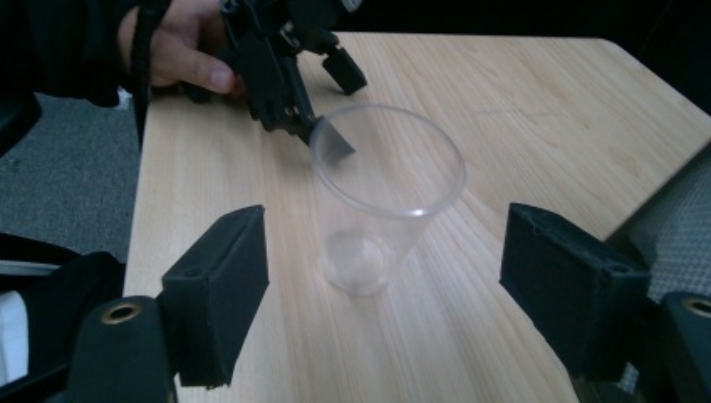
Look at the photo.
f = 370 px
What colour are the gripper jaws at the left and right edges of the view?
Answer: Black
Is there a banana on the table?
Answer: No, there is not.
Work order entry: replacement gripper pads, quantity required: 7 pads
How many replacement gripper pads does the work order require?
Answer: The work order requires 7 replacement gripper pads.
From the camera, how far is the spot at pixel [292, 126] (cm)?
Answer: about 23.6 cm
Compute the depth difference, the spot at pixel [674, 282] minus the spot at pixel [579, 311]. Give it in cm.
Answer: about 8.6 cm
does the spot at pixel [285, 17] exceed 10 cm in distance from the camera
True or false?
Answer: true
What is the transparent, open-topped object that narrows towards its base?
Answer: A clear plastic cup
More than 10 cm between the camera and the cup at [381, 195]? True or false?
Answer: true
